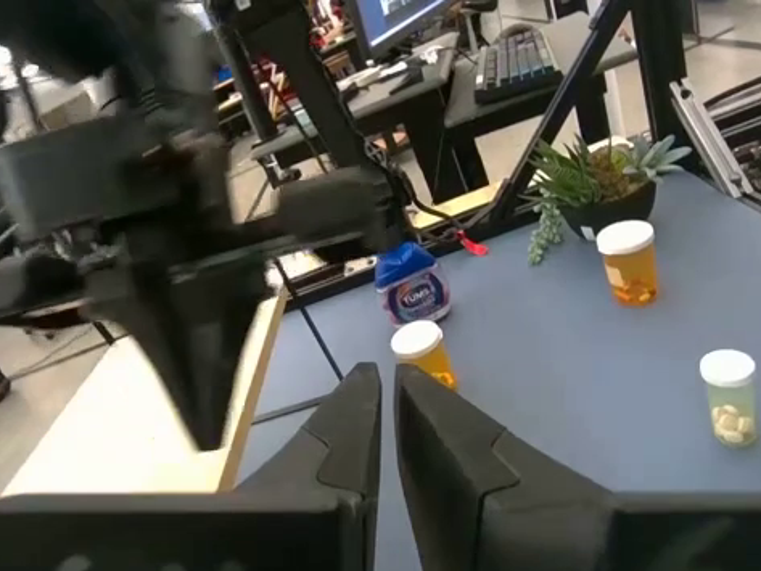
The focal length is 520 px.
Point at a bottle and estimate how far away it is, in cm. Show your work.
Position in the image: (411, 283)
Edge pixels: (382, 301), (441, 272)
Size in pixels = sqrt((441 - 382)^2 + (301 - 272)^2) = 66 px
Real size ≈ 7.0 cm
Depth = focal length * real size / size in pixels = 520 * 7.0 / 66 = 55.2 cm
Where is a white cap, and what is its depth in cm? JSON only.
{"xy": [726, 367], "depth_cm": 30.7}
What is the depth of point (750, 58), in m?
2.594
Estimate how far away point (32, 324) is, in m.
0.252
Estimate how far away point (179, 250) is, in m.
0.217
